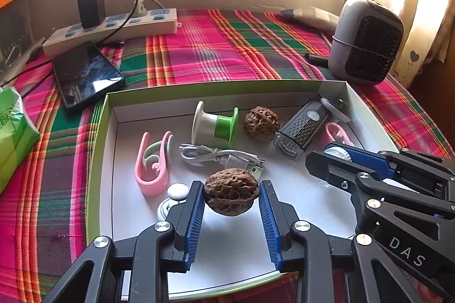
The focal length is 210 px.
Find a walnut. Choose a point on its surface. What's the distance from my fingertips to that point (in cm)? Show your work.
Where the fingertips would meet: at (230, 187), depth ≈ 13.1 cm
Walnut: at (231, 191), depth ≈ 10.7 cm
Ahead = object depth - fingertip depth = 10.7 - 13.1 = -2.4 cm
Right of the fingertips ≈ 0.1 cm
Down from the fingertips ≈ -0.4 cm
Distance = sqrt(ahead^2 + right^2 + down^2) = sqrt((-2.4)^2 + 0.1^2 + (-0.4)^2) = 2.4 cm
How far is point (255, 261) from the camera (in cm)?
11.3
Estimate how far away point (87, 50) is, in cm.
23.5
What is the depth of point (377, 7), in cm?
18.5
